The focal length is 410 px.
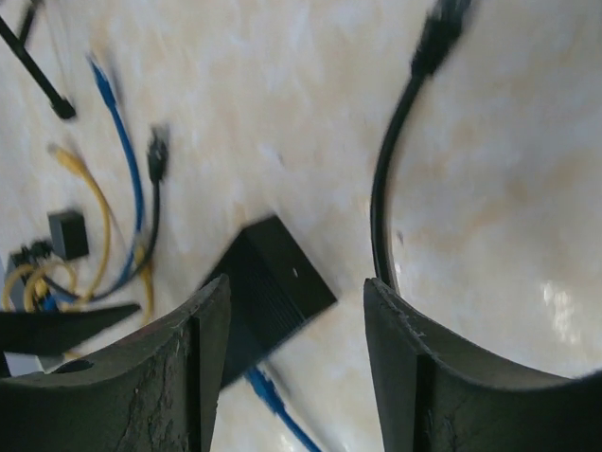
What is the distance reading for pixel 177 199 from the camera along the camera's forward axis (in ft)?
1.052

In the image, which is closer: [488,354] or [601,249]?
[488,354]

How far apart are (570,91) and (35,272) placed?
61.9 centimetres

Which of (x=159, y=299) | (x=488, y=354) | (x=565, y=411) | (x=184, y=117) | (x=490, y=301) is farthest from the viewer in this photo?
(x=159, y=299)

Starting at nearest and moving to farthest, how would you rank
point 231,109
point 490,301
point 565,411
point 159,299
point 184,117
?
1. point 565,411
2. point 490,301
3. point 231,109
4. point 184,117
5. point 159,299

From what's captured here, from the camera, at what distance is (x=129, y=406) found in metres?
0.061

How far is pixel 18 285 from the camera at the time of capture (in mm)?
590

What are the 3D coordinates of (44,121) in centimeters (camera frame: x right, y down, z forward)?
(-28.8, -11.7, 46.0)

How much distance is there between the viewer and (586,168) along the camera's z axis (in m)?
0.144

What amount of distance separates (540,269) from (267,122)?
0.526ft

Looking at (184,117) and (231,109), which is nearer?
(231,109)

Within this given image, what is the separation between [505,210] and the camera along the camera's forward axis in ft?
0.542

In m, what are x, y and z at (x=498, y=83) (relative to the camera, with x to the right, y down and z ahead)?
(0.076, -0.055, 0.156)

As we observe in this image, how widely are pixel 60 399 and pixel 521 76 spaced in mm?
169

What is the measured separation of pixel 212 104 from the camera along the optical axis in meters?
0.268

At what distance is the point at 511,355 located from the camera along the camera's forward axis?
0.177 m

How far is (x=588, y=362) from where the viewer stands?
157 millimetres

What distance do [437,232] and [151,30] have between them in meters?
0.244

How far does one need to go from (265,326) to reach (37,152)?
1.365 ft

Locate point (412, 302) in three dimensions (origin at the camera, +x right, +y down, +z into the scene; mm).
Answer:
(56, 39, 204)

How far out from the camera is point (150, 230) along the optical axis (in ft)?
1.169

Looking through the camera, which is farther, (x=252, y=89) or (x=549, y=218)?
(x=252, y=89)

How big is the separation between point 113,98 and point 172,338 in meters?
0.305
